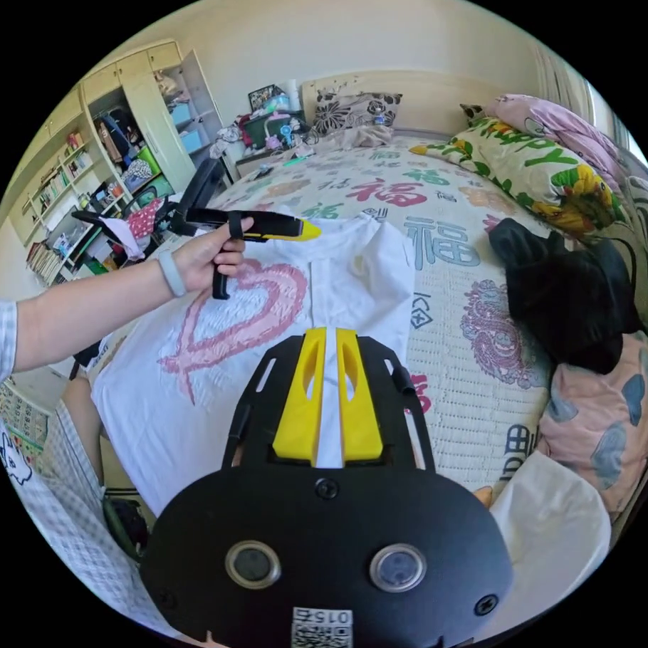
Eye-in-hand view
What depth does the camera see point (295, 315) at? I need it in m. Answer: 0.310 m
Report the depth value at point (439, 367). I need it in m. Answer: 0.225 m
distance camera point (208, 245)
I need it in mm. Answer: 241 mm
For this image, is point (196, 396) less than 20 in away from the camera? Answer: yes
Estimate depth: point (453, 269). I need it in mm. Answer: 304 mm
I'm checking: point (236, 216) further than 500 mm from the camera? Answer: no
